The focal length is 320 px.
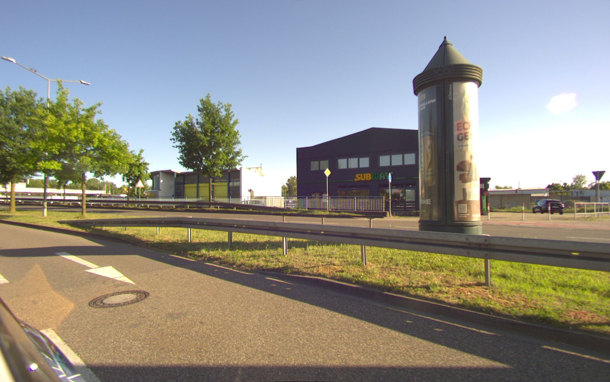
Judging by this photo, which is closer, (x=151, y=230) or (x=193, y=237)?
(x=193, y=237)

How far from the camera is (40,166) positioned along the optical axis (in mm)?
17498

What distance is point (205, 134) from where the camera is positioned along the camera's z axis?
27.5 meters

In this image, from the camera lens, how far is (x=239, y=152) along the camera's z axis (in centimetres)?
2867

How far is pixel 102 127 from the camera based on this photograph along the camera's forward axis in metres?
19.7

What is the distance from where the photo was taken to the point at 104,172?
19.9 m

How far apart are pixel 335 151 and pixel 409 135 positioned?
764 cm

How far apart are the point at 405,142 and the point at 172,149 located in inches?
843

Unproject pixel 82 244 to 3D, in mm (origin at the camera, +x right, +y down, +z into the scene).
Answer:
(-7010, 1709, 10211)

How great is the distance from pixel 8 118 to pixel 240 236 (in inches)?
974

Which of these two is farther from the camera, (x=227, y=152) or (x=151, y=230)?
(x=227, y=152)

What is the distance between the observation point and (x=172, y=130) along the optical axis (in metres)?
27.5

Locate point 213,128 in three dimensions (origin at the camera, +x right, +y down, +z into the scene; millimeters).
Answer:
(-7694, -5320, 28065)

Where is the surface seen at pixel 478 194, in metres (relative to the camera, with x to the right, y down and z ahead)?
(4.39, 0.10, 7.83)

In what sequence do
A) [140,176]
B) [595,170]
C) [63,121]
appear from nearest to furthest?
[63,121] < [595,170] < [140,176]

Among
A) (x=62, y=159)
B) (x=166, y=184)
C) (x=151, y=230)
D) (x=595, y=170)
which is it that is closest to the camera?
(x=151, y=230)

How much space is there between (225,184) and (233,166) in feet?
63.2

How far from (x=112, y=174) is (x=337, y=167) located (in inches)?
833

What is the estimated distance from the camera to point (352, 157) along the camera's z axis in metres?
32.9

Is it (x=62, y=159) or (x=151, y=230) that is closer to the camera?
(x=151, y=230)

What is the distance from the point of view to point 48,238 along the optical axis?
460 inches

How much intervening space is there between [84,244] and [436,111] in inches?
441

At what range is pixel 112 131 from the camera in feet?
73.4
